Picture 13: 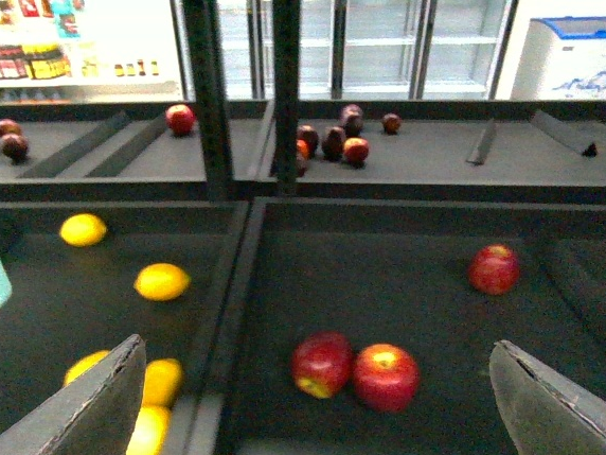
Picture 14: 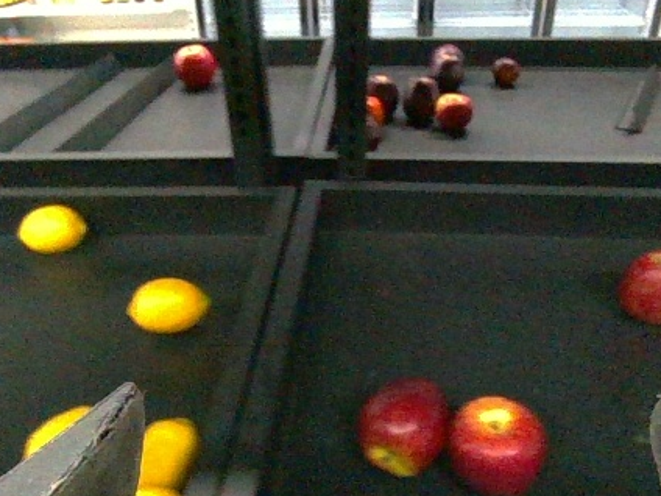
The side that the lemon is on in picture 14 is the left.
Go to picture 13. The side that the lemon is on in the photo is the left.
